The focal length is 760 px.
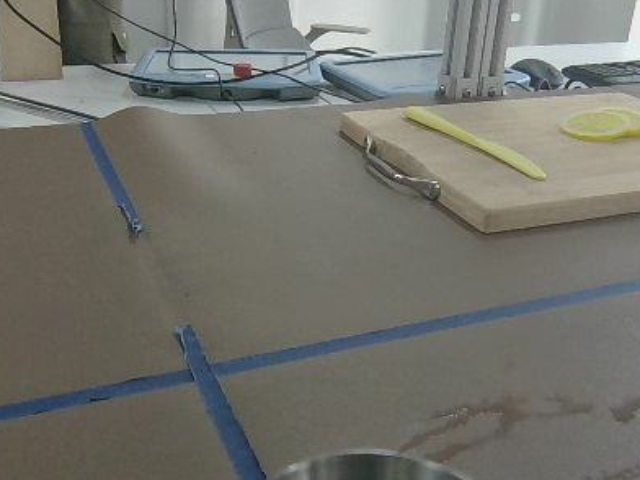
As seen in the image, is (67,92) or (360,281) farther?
(67,92)

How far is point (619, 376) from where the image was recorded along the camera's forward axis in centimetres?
36.1

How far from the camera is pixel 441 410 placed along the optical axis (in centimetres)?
33.2

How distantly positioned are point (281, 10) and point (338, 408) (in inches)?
85.89

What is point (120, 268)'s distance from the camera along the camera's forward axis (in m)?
0.437

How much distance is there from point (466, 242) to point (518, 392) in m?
0.157

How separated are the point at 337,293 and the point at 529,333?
0.344 feet

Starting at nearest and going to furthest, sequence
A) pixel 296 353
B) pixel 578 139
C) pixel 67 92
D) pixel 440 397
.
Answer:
pixel 440 397
pixel 296 353
pixel 578 139
pixel 67 92

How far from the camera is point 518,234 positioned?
503 mm

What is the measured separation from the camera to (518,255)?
475 mm

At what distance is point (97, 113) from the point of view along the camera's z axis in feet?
3.490

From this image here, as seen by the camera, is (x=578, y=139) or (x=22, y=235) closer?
(x=22, y=235)

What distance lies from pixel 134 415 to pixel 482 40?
57.6cm

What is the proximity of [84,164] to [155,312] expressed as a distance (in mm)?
237

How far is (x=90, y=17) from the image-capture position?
1.565 m

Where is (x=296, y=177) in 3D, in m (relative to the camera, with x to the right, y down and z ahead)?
(-0.018, -0.048, 0.582)

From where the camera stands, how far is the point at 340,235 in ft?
1.602

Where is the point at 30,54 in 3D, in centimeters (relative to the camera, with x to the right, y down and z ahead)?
(-45.1, -28.9, 118.0)

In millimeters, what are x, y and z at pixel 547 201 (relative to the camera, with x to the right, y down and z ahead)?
(153, -26, 510)

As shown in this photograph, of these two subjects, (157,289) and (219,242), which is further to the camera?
(219,242)

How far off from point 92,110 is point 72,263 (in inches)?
27.02

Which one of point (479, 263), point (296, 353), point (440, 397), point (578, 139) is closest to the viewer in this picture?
point (440, 397)

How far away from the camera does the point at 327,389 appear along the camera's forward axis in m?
0.342
